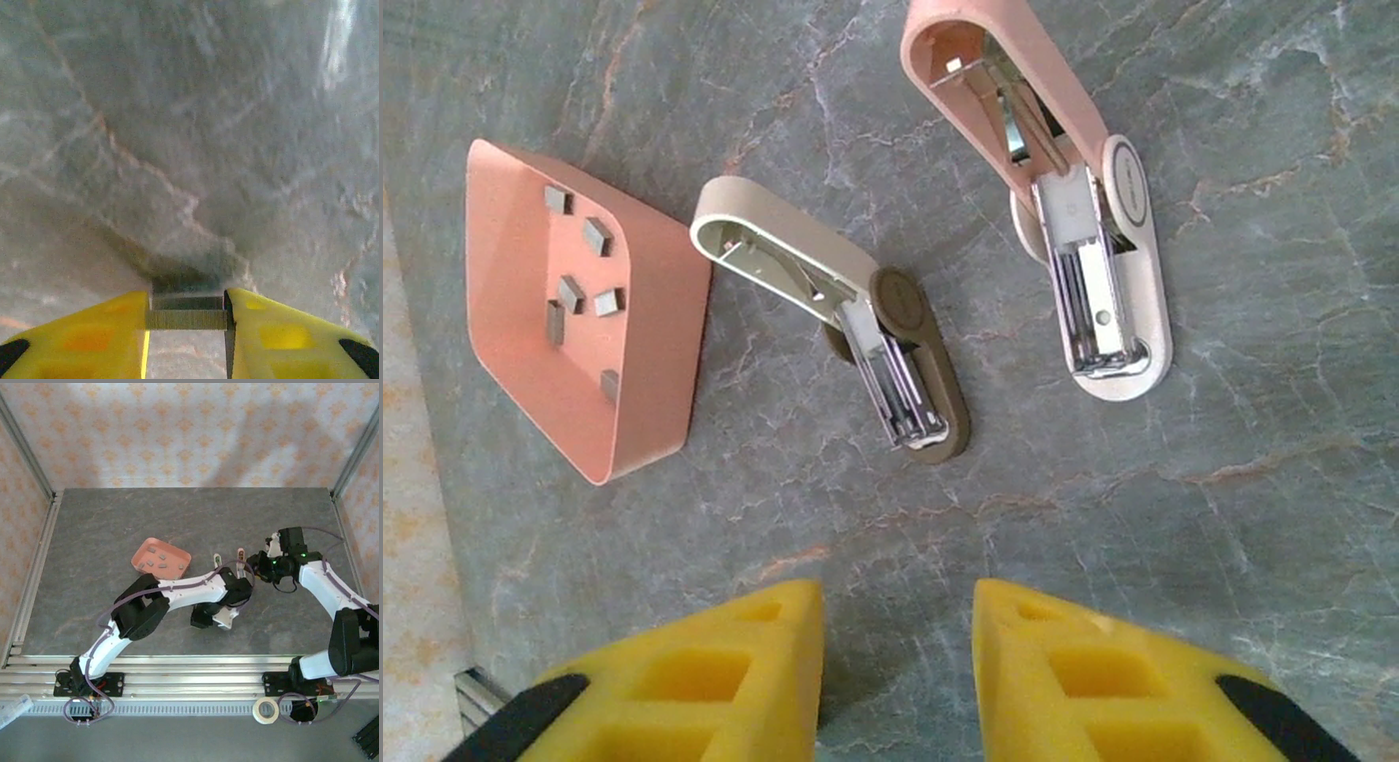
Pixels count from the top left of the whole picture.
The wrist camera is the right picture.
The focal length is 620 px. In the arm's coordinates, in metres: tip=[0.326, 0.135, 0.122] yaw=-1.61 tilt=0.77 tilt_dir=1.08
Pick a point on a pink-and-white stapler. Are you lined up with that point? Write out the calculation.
Pink-and-white stapler: pixel (1122, 190)
Where the gripper would land, going straight down: (1146, 462)
Error right in the picture ≈ -0.002 m
Error up in the picture ≈ 0.070 m
Picture right, in the arm's axes = (cos(yaw), sin(yaw)) = (cos(-1.61), sin(-1.61)) = (-0.039, -0.999)
Picture up, in the arm's axes = (-sin(yaw), cos(yaw)) = (0.999, -0.039)
Move = error right × picture right + error up × picture up = -0.002 × (-0.039, -0.999) + 0.070 × (0.999, -0.039) = (0.070, -0.001) m
Goal = tip + move = (0.326, 0.135) + (0.070, -0.001) = (0.396, 0.134) m
Length of the move = √(0.070² + (-0.001)²) = 0.070 m
Lined up (within 0.02 m)? 0.070 ≥ 0.02, so no
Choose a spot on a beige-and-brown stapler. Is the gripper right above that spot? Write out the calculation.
Beige-and-brown stapler: pixel (892, 310)
Where the gripper would land, going straight down: (1146, 462)
Error right in the picture ≈ -0.074 m
Error up in the picture ≈ 0.040 m
Picture right, in the arm's axes = (cos(yaw), sin(yaw)) = (cos(-1.61), sin(-1.61)) = (-0.039, -0.999)
Picture up, in the arm's axes = (-sin(yaw), cos(yaw)) = (0.999, -0.039)
Move = error right × picture right + error up × picture up = -0.074 × (-0.039, -0.999) + 0.040 × (0.999, -0.039) = (0.043, 0.072) m
Goal = tip + move = (0.326, 0.135) + (0.043, 0.072) = (0.369, 0.207) m
Length of the move = √(0.043² + 0.072²) = 0.084 m
Lined up (within 0.02 m)? 0.084 ≥ 0.02, so no
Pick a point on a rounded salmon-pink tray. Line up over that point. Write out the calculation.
Rounded salmon-pink tray: pixel (647, 373)
Where the gripper would land, going straight down: (1146, 462)
Error right in the picture ≈ -0.205 m
Error up in the picture ≈ 0.010 m
Picture right, in the arm's axes = (cos(yaw), sin(yaw)) = (cos(-1.61), sin(-1.61)) = (-0.039, -0.999)
Picture up, in the arm's axes = (-sin(yaw), cos(yaw)) = (0.999, -0.039)
Move = error right × picture right + error up × picture up = -0.205 × (-0.039, -0.999) + 0.010 × (0.999, -0.039) = (0.018, 0.204) m
Goal = tip + move = (0.326, 0.135) + (0.018, 0.204) = (0.344, 0.339) m
Length of the move = √(0.018² + 0.204²) = 0.205 m
Lined up before the move (within 0.02 m)? 0.205 ≥ 0.02, so no
